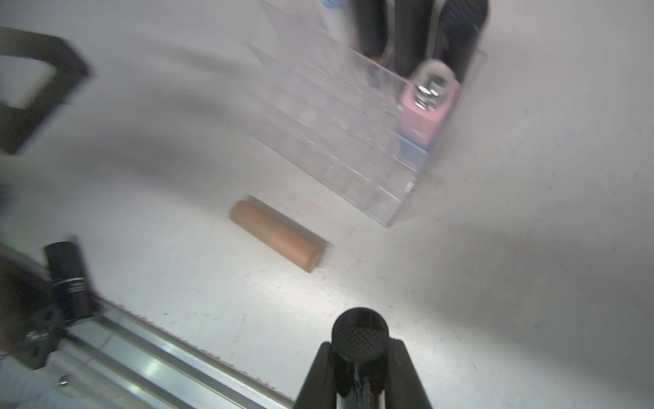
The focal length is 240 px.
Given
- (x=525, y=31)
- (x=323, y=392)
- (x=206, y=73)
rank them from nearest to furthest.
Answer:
(x=323, y=392), (x=525, y=31), (x=206, y=73)

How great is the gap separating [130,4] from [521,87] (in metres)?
0.406

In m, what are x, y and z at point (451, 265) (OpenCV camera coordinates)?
(0.098, 0.045, 0.177)

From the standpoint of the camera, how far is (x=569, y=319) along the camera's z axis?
0.152 m

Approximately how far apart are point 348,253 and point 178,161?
19.0 centimetres

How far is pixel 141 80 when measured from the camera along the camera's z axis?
0.278 metres

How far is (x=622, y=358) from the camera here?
141mm

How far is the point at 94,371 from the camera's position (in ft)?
0.813

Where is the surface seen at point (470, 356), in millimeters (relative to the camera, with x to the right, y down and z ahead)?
(108, 107, 167)

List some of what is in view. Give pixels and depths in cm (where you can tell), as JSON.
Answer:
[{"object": "tan lipstick", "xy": [278, 234], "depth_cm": 20.0}, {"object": "black lipstick", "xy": [360, 335], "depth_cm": 8.1}, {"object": "clear organizer", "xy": [358, 144]}]

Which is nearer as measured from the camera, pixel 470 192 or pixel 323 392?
pixel 323 392

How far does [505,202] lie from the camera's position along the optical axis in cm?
17.0

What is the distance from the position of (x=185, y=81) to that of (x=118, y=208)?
14.0 centimetres

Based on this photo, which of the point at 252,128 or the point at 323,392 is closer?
the point at 323,392

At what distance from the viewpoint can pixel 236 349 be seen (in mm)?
216

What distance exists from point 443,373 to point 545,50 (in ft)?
0.810

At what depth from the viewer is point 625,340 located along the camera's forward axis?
14.2 cm

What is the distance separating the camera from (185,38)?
26.9 centimetres
